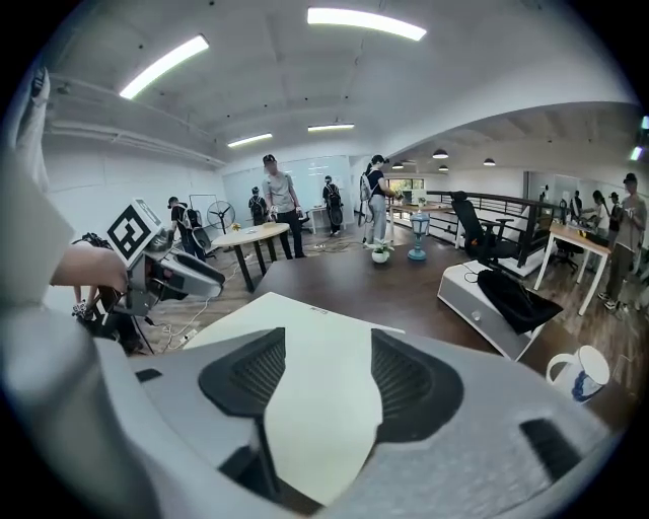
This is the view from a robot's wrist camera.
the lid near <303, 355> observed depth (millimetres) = 227
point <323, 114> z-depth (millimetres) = 3529
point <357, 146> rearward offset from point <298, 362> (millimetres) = 4174
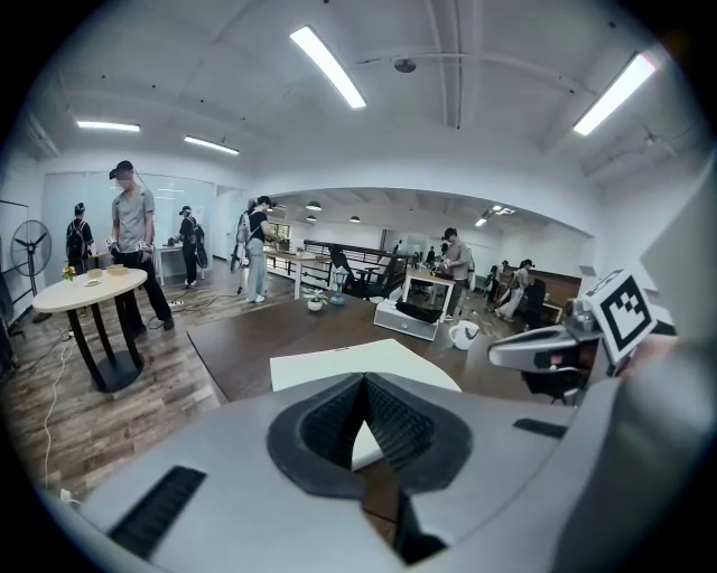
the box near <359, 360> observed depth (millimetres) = 372
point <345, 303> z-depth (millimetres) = 881
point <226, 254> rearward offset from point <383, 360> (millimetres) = 4217
